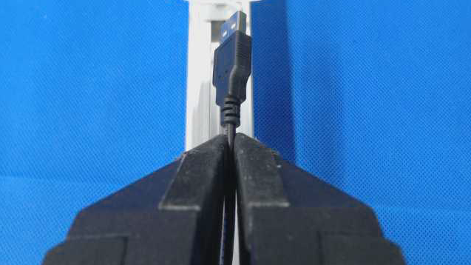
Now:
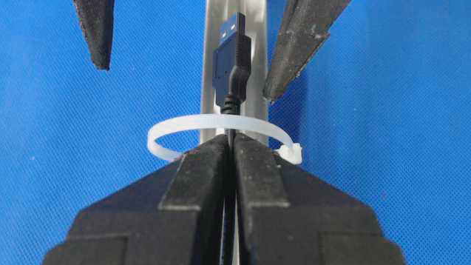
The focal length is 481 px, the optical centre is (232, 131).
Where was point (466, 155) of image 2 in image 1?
[426, 8]
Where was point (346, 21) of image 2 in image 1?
out of view
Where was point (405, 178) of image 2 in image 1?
[372, 27]
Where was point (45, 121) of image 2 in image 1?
out of view
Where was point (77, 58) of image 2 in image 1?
out of view
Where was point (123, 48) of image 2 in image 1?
out of view
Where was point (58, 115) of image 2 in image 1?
out of view
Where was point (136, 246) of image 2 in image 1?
on the gripper
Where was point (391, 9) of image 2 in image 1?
out of view
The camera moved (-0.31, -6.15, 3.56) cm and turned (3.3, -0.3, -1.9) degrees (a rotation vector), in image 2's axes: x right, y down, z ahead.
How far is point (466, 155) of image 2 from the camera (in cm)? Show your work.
In image 1: (426, 8)
Lens distortion: small
With the camera's turn undone = (426, 8) rotated by (-3.3, 0.3, 1.9) degrees = (430, 43)
Parallax in y = 43 - 155 = -112 px
Pixels from centre = 43 - 131 = -88 px
Depth = (focal length * move down - pixels from centre * move ahead) / parallax = (481 * (-6.15) - (-88) * 3.56) / (-112) = (-2958.15 - (-313.28)) / (-112) = -2644.87 / (-112) = 23.6 cm
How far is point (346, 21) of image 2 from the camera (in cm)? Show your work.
In image 1: out of view, so can't triangulate
Depth by eye: about 26.9 cm
